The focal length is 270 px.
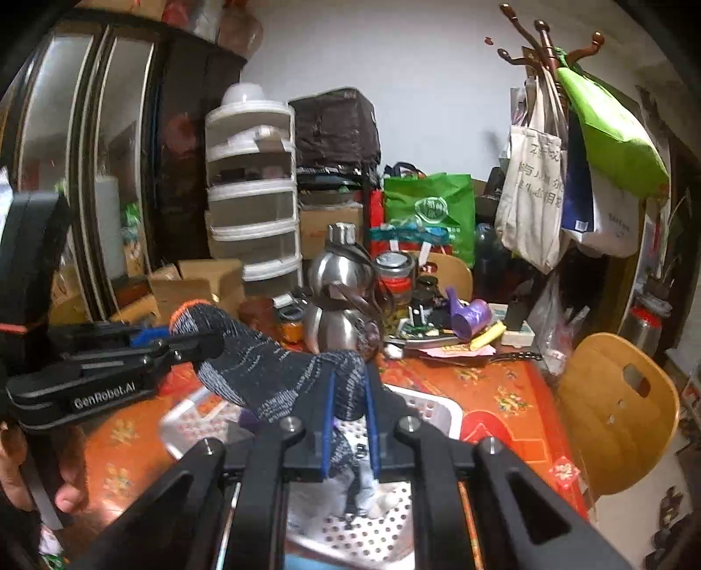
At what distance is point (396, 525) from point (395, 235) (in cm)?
97.4

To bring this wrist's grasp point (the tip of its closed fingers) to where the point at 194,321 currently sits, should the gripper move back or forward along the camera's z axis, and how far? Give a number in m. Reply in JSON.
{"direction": "forward", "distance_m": 0.033}

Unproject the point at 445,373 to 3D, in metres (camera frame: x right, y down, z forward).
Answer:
(0.205, 0.150, 0.517)

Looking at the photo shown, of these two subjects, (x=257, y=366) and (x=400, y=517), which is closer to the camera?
(x=257, y=366)

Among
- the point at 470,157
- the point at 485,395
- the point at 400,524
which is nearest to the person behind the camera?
the point at 400,524

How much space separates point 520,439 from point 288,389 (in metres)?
0.412

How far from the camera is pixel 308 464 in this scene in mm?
62

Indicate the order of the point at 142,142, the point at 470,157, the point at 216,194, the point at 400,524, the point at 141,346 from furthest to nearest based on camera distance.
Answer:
the point at 470,157, the point at 142,142, the point at 216,194, the point at 400,524, the point at 141,346

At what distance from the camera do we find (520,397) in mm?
422

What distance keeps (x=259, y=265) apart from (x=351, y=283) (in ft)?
0.941

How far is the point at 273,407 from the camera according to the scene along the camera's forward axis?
136 mm

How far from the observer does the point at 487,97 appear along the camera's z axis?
38.68 inches

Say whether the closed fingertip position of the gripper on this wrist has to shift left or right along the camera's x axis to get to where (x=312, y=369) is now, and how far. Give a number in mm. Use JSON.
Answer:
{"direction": "left", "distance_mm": 22}

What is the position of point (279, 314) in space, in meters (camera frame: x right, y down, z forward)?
(-0.158, 0.032, 0.622)

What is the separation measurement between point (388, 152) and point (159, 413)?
1404mm

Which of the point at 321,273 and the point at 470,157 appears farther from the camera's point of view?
the point at 470,157

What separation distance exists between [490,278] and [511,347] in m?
0.538

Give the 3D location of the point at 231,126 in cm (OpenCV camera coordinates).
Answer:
(-27.4, -41.1, 49.7)

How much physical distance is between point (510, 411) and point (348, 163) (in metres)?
0.968

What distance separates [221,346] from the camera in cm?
17.3

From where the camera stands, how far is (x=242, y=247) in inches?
23.77

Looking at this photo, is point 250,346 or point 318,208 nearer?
point 250,346

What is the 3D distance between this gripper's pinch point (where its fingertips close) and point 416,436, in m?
0.064

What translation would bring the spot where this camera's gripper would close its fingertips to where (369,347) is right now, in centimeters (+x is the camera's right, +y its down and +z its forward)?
(4.2, 5.2, 36.9)

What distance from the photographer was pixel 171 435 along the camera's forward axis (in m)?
0.238

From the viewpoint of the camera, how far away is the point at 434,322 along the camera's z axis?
2.020 ft

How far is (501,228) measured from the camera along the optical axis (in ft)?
2.253
